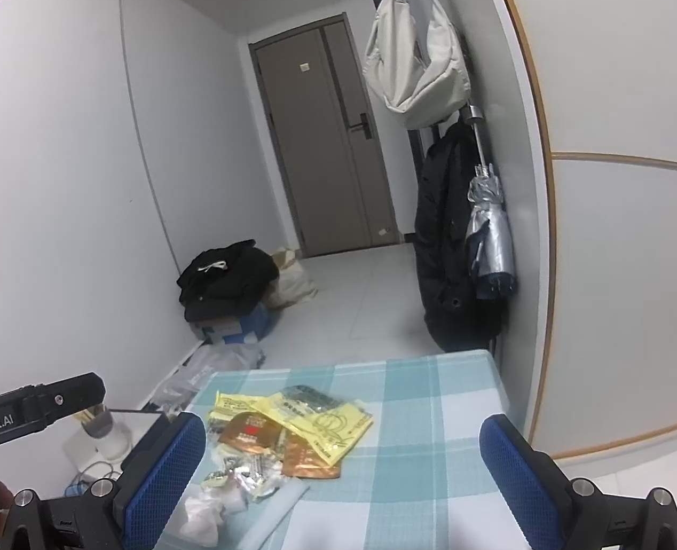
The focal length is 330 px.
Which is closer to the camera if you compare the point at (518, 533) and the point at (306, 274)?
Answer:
the point at (518, 533)
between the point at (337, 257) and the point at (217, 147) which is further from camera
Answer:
the point at (337, 257)
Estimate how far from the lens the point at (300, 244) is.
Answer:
approx. 2.85 m
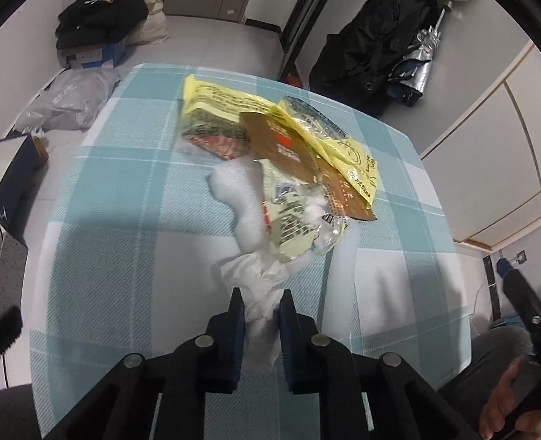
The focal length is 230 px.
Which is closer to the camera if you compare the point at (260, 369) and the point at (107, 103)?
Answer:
the point at (260, 369)
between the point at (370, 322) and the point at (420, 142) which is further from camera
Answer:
the point at (420, 142)
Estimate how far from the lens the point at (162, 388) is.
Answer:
approx. 0.06 m
